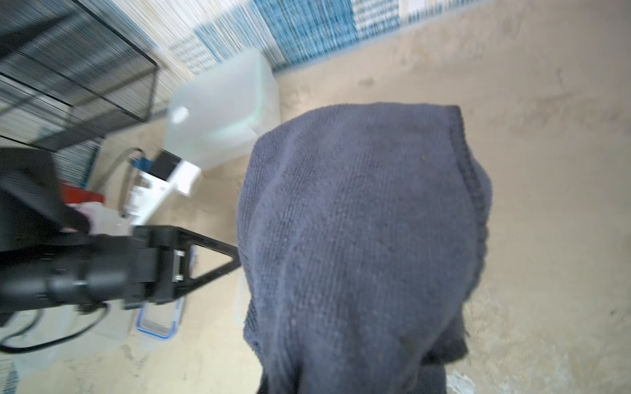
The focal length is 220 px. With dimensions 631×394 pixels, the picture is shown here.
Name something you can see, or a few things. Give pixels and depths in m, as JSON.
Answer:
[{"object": "black rack", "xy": [68, 79], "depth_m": 0.485}, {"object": "grey-blue cloth", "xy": [358, 238], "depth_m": 0.070}, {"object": "frosted lunch box", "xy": [218, 113], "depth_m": 0.335}]

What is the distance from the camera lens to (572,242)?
20.6 centimetres

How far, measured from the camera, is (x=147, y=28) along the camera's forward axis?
1.300 feet

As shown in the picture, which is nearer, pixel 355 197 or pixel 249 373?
pixel 355 197

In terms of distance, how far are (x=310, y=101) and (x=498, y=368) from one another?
1.251 feet

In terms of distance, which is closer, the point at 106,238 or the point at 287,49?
the point at 106,238

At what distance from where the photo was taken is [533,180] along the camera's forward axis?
23.0 cm

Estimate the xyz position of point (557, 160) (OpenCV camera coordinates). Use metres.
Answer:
(0.252, -0.033, 0.227)

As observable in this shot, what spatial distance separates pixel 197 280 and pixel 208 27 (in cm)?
39.8

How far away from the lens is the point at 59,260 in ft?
0.62

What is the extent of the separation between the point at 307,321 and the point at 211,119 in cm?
34.2

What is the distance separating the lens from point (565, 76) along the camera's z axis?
24.7 cm

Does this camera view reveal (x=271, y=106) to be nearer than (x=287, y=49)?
Yes

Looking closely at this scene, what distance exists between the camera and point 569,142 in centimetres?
22.8

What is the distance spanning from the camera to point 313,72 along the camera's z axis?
1.287 feet

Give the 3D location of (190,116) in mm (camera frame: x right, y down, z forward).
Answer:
(-195, -118, 357)

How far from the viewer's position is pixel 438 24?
1.081 ft

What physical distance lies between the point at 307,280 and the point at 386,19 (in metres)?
0.44
